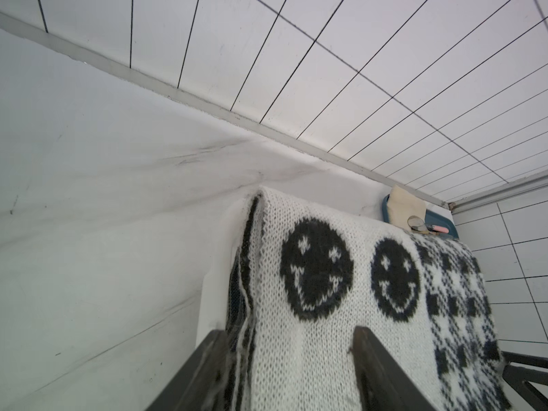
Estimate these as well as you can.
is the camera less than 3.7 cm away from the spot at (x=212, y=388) No
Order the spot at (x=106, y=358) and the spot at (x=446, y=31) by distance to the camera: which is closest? spot at (x=106, y=358)
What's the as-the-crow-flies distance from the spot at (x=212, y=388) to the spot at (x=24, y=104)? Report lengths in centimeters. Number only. 29.5
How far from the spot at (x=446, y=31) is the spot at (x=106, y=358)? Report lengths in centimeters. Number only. 46.8
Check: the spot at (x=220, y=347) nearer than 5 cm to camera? No
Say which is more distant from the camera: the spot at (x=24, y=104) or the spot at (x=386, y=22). spot at (x=386, y=22)
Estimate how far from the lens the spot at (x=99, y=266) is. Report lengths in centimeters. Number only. 20.9
